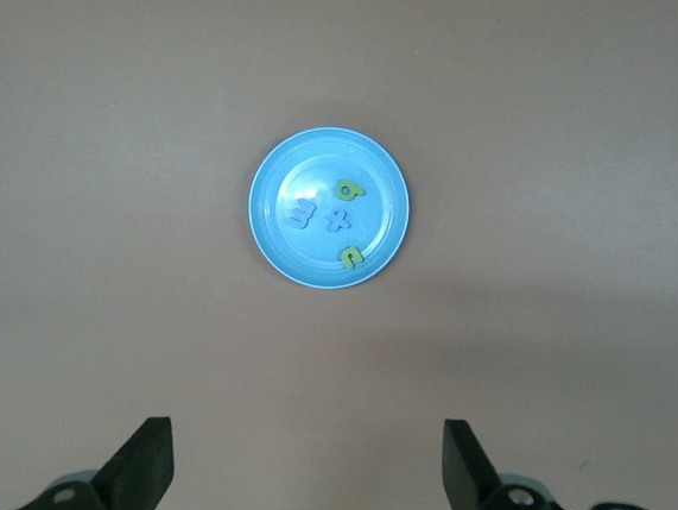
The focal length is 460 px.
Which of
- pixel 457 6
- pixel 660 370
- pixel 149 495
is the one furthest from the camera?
pixel 660 370

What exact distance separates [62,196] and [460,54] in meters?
0.542

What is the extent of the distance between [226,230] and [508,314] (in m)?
0.390

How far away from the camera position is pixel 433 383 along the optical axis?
2.027ft

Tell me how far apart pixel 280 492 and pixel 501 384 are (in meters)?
0.341

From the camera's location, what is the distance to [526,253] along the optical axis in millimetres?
604

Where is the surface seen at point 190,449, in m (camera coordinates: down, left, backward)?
(0.270, 0.206, -0.625)

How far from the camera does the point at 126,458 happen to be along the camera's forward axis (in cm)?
12.0

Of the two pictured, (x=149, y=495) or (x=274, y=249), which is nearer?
(x=149, y=495)

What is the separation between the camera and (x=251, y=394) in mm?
619

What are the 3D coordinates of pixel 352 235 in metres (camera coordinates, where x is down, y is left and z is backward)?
(-0.024, -0.017, -0.595)

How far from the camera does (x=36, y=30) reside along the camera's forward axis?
0.580 meters

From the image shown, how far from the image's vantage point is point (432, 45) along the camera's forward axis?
0.583m

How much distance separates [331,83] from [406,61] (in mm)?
98

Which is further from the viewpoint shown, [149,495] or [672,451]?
[672,451]

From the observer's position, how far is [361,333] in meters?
0.612

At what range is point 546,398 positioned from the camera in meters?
0.620

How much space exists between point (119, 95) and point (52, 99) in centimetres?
8.6

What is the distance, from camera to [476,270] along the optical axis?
0.606 metres

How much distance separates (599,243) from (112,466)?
63.5cm

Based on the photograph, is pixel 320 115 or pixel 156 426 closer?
pixel 156 426

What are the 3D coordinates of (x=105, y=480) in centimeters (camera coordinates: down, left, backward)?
(5.7, 5.9, -11.3)

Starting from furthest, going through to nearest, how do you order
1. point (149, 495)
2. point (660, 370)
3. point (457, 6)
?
point (660, 370) → point (457, 6) → point (149, 495)
